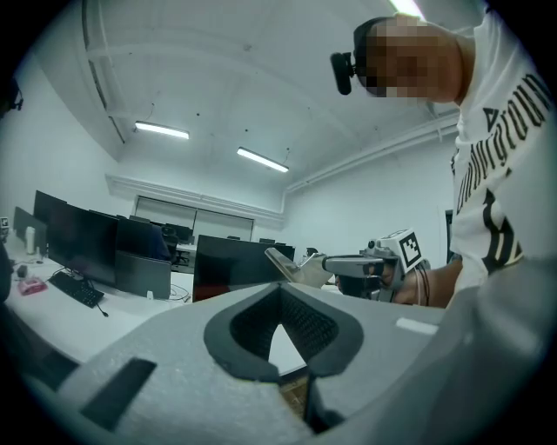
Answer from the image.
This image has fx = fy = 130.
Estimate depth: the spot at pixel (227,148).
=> 304.3 cm
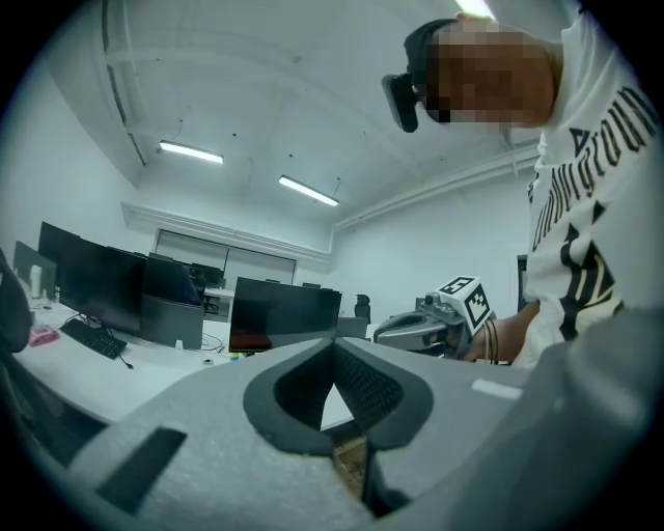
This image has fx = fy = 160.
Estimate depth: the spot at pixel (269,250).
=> 373.8 cm
